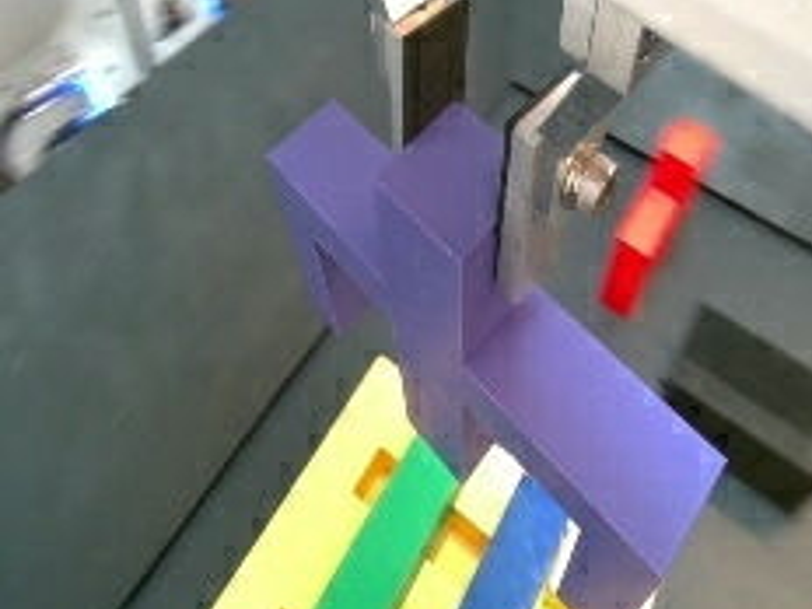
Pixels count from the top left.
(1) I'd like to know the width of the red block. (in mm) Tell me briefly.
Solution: About 44 mm, judging by the image.
